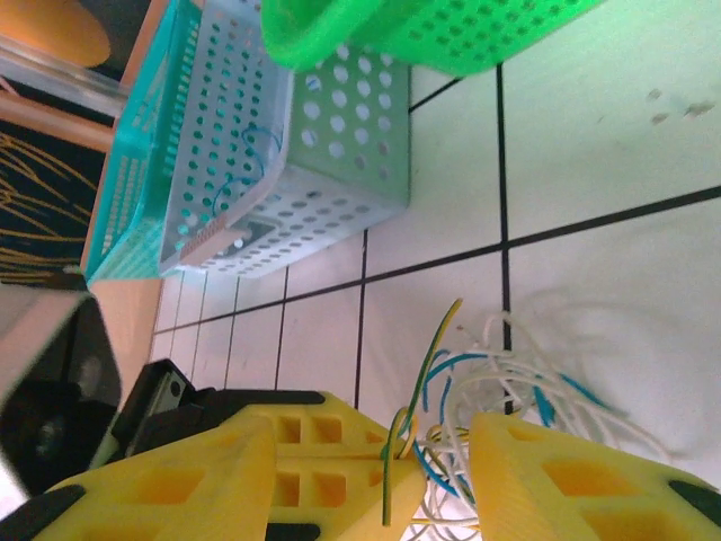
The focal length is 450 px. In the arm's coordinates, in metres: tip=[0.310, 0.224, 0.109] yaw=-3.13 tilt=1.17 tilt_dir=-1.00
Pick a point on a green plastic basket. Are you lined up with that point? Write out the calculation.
Green plastic basket: at (454, 36)
Spot straight below the gripper: (598, 448)
Gap right in the picture ≈ 0.003 m
Gap up in the picture ≈ 0.158 m
Picture right, in the arm's axes = (cos(yaw), sin(yaw)) = (cos(-3.13), sin(-3.13)) = (-1.000, -0.012)
Picture up, in the arm's axes = (-sin(yaw), cos(yaw)) = (0.012, -1.000)
Move = gap right * picture right + gap up * picture up = 0.003 * (-1.000, -0.012) + 0.158 * (0.012, -1.000) = (-0.001, -0.158) m
New position = tip + move = (0.310, 0.224) + (-0.001, -0.158) = (0.309, 0.066) m
Distance to move = sqrt((-0.001)^2 + (-0.158)^2) = 0.158 m
Lined up (within 0.02 m)? 0.158 >= 0.02, so no
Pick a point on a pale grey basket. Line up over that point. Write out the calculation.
Pale grey basket: at (291, 162)
Spot straight below the gripper: (598, 448)
Gap right in the picture ≈ -0.063 m
Gap up in the picture ≈ 0.117 m
Picture right, in the arm's axes = (cos(yaw), sin(yaw)) = (cos(-3.13), sin(-3.13)) = (-1.000, -0.012)
Picture up, in the arm's axes = (-sin(yaw), cos(yaw)) = (0.012, -1.000)
Move = gap right * picture right + gap up * picture up = -0.063 * (-1.000, -0.012) + 0.117 * (0.012, -1.000) = (0.064, -0.116) m
New position = tip + move = (0.310, 0.224) + (0.064, -0.116) = (0.374, 0.108) m
Distance to move = sqrt(0.064^2 + (-0.116)^2) = 0.132 m
Lined up before the move (within 0.02 m)? 0.132 >= 0.02, so no
